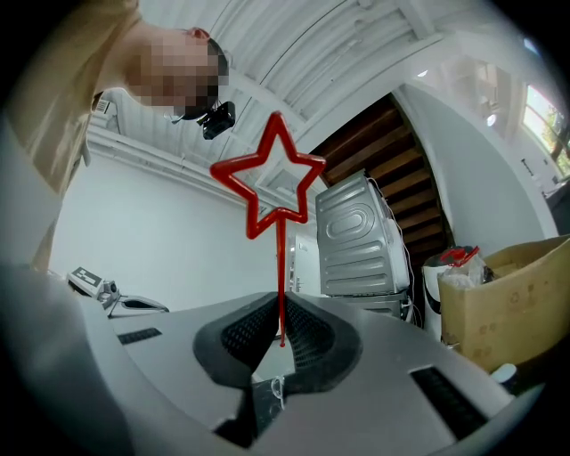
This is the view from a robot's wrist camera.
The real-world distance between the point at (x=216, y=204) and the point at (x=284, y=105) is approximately 1.7 m.
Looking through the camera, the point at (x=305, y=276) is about 2.7 m away.
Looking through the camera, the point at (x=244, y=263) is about 2.1 m away.
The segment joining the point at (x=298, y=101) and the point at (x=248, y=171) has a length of 1.2 m.
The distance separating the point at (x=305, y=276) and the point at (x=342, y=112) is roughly 2.7 m.
